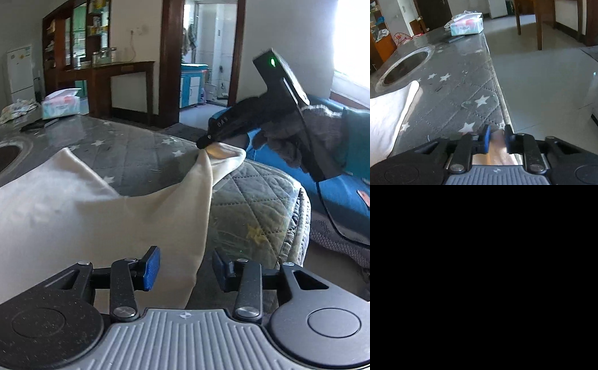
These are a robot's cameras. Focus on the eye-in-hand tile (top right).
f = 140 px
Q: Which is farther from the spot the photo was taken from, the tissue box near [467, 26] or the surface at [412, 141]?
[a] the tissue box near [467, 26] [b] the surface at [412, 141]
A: [a]
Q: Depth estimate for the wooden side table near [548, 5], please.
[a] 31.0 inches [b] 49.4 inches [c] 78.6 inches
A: [c]
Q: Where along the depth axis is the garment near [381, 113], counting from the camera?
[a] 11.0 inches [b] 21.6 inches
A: [a]
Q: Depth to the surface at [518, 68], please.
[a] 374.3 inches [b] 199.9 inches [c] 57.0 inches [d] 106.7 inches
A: [c]
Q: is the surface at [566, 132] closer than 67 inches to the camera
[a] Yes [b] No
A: [a]
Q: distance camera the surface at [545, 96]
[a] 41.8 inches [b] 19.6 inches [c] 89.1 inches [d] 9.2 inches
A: [a]
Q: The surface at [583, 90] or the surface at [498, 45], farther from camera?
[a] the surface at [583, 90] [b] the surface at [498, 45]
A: [b]
